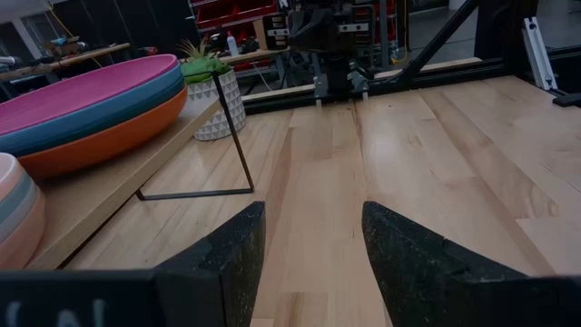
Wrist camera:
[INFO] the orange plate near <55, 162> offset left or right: 0.175 m to the left
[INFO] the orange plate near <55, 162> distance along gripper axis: 0.093 m
